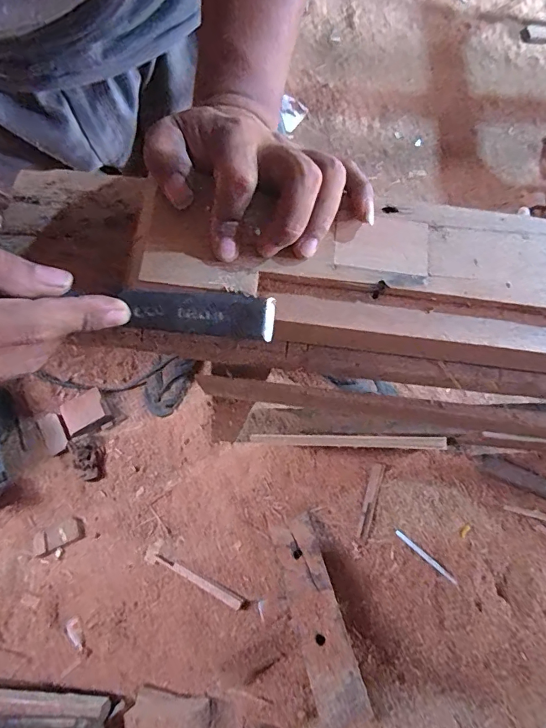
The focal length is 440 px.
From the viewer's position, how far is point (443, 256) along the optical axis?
0.283 meters

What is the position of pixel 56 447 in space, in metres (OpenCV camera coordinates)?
(-0.526, 0.202, 1.074)

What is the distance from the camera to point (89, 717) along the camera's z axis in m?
0.718

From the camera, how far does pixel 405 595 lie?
28.84 inches

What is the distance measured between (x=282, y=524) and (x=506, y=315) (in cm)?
61.9

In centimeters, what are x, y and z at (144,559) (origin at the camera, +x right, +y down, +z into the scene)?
(-26.3, 40.1, 90.9)

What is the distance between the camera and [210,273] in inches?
10.48

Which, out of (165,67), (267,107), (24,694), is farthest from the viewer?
(24,694)

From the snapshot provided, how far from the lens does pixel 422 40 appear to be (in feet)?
5.701

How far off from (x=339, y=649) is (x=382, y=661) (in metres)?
0.101

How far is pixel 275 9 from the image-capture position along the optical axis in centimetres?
28.9

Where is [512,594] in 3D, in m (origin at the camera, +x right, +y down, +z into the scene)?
(0.387, 0.372, 0.713)

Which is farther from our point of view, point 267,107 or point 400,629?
point 400,629

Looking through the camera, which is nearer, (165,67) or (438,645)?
(165,67)

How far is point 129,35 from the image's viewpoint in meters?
0.382

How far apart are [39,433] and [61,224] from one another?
3.029 feet

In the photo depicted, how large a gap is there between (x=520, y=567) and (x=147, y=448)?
0.774 m

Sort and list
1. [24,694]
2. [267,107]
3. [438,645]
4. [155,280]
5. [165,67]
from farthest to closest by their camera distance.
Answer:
[24,694]
[438,645]
[165,67]
[267,107]
[155,280]

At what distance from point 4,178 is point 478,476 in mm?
829

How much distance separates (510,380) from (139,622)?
32.46 inches

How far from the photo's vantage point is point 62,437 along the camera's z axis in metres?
1.079

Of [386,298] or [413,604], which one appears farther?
[413,604]

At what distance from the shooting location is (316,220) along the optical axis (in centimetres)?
26.0
